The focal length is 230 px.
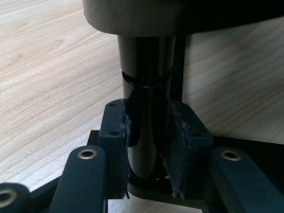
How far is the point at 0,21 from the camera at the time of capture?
10.15 inches

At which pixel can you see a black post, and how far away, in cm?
[144, 68], 7.6 cm

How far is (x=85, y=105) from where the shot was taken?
0.167 meters

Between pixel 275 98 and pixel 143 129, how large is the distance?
12.6 centimetres

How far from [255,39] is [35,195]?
227 millimetres

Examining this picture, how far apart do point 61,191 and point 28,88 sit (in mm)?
148

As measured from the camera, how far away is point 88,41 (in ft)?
0.737

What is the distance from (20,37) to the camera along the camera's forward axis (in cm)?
23.3

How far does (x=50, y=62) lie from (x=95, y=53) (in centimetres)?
4.2

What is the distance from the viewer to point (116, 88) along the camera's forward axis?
17.9cm

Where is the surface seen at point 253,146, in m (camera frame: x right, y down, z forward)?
(0.058, 0.021, 0.126)

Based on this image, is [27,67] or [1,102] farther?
[27,67]

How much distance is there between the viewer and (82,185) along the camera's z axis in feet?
0.188

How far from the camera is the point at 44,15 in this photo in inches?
10.47

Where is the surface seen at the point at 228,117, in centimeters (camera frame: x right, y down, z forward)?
(5.8, 0.7, 16.0)

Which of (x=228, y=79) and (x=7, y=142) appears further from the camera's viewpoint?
(x=228, y=79)

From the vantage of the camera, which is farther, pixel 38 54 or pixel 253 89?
pixel 38 54

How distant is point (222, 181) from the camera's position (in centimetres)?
6.5
